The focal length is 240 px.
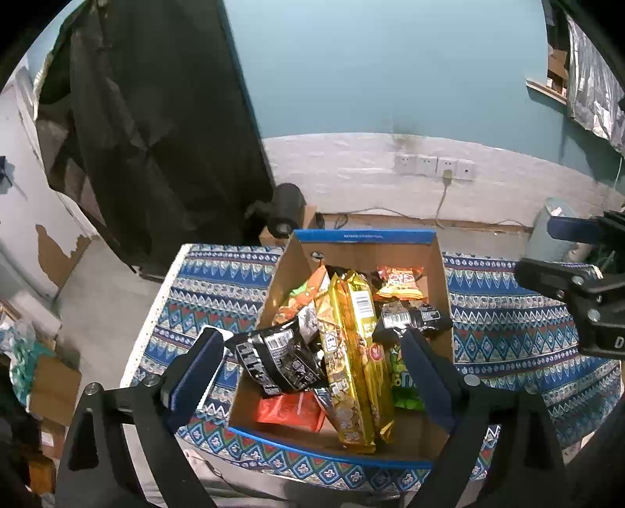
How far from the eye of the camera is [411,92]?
58.8cm

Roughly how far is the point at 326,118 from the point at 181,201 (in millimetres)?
562

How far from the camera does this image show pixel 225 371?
1.188 feet

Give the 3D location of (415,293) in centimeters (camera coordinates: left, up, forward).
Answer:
(-15.1, -4.4, 32.5)

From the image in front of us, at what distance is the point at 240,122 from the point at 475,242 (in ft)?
3.505

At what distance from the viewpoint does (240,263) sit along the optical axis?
1.613ft

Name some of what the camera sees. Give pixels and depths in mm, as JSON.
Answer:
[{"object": "orange-yellow bag", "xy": [399, 279], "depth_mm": 340}, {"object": "red packet", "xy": [290, 411], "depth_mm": 268}, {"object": "black snack bag", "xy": [279, 361], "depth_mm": 231}, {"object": "green packet", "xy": [402, 385], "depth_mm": 252}, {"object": "cardboard box", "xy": [363, 245], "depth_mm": 370}, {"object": "blue patterned cloth", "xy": [219, 281], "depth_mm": 481}]

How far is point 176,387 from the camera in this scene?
0.213 ft

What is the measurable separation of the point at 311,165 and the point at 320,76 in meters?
0.366

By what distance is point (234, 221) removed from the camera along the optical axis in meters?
0.761

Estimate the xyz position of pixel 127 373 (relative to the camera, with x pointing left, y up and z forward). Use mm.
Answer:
(379, -228, 349)

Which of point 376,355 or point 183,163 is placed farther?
point 183,163

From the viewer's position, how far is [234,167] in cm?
70.6

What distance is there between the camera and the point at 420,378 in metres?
0.081

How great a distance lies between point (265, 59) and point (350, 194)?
64.7 cm

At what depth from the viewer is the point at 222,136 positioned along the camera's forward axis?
612 millimetres

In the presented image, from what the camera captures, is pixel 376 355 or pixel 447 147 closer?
pixel 376 355

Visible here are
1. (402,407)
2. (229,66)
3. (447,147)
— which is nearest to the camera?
(402,407)
